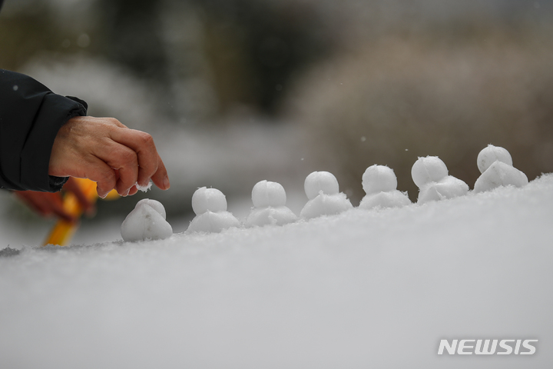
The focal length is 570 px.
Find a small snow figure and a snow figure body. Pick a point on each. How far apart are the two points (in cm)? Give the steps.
Small snow figure: pixel (435, 181), depth ≈ 62.4 cm
Snow figure body: pixel (497, 170), depth ≈ 60.2 cm
Difference in the image plane ≈ 5.9 cm
Depth difference = 62.4 - 60.2 = 2.2 cm
Total distance = √(difference in the image plane² + depth difference²) = √(5.9² + 2.2²) = 6.3 cm
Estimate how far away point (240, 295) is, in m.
0.404
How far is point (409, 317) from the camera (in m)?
0.364
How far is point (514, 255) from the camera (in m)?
0.401
